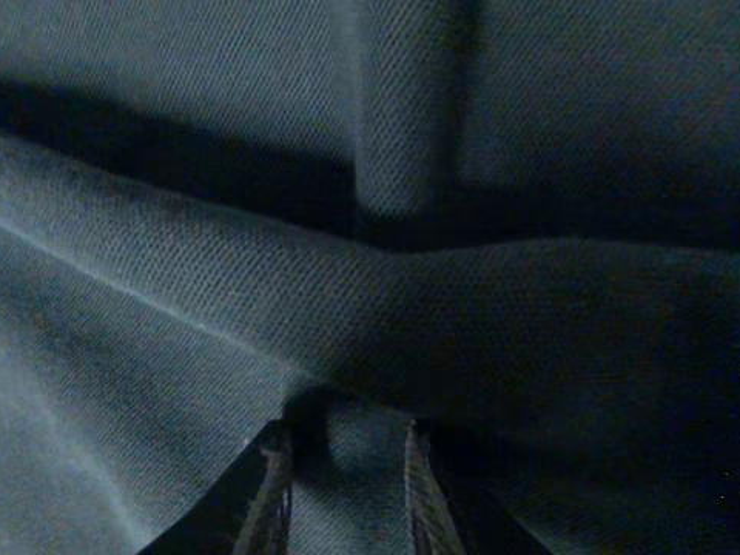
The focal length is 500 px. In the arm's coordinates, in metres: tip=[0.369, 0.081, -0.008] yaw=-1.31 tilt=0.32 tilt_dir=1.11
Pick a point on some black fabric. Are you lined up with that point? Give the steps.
Black fabric: pixel (350, 216)
Spot straight below the gripper: (352, 454)
Offset right in the image ≈ -0.001 m
Offset up in the image ≈ 0.046 m
Image right, in the arm's axes = (cos(yaw), sin(yaw)) = (cos(-1.31), sin(-1.31)) = (0.258, -0.966)
Image up, in the arm's axes = (-sin(yaw), cos(yaw)) = (0.966, 0.258)
Move = offset right × image right + offset up × image up = -0.001 × (0.258, -0.966) + 0.046 × (0.966, 0.258) = (0.044, 0.013) m
New position = tip + move = (0.369, 0.081) + (0.044, 0.013) = (0.413, 0.094) m
Length of the move = √(0.044² + 0.013²) = 0.046 m
Lined up (within 0.02 m)? 0.046 ≥ 0.02, so no
